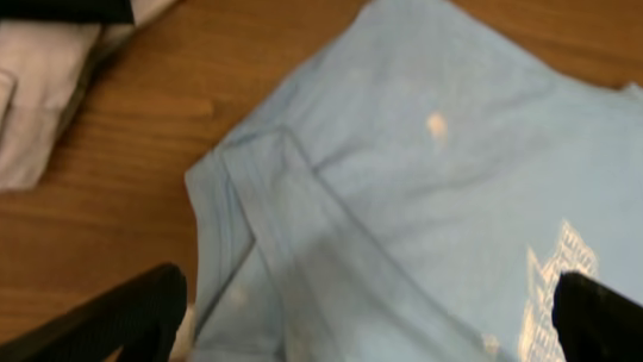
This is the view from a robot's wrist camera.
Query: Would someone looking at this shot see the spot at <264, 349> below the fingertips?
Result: yes
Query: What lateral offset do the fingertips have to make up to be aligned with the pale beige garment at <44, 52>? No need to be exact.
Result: 14 cm to the left
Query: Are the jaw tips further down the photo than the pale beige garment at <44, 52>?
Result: yes
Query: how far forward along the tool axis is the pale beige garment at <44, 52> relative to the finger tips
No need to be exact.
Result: 10 cm
